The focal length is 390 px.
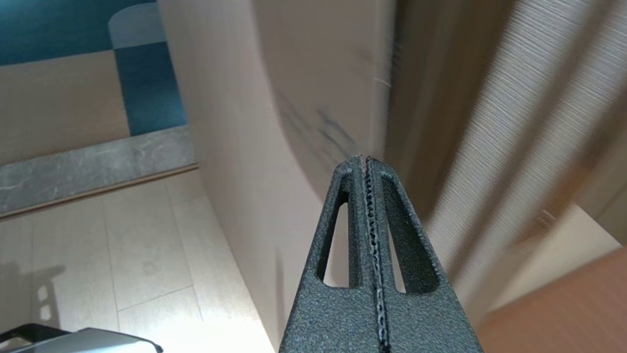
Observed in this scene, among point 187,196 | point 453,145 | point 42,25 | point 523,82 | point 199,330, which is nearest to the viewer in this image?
point 523,82

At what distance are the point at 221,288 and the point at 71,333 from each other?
0.398 m

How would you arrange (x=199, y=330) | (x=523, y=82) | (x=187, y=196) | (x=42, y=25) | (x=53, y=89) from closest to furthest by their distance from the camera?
(x=523, y=82) < (x=199, y=330) < (x=187, y=196) < (x=53, y=89) < (x=42, y=25)

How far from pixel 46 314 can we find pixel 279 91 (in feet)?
3.532

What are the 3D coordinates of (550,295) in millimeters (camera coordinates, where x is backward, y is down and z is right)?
(-514, 161, 320)

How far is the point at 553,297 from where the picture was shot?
0.510 meters

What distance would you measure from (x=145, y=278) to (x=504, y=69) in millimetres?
1162

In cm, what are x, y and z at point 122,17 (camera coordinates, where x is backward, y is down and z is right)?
(-219.0, -85.8, -104.0)

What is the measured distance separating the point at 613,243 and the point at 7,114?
1995mm

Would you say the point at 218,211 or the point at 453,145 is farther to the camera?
the point at 218,211

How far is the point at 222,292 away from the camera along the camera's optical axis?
1.068 meters

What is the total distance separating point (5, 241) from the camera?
1174 millimetres

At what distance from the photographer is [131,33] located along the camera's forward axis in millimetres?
2076

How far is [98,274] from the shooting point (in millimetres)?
1111

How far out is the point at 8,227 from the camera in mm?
1208

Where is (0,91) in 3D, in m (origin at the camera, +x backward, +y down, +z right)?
(-1.690, -0.353, -1.311)

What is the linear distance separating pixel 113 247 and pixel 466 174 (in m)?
1.232

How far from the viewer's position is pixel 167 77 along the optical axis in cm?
180.1

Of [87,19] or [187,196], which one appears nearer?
[187,196]

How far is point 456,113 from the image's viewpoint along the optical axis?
0.451ft

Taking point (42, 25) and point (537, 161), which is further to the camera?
point (42, 25)

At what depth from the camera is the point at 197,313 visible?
1.030m

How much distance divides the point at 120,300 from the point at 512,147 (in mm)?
1148
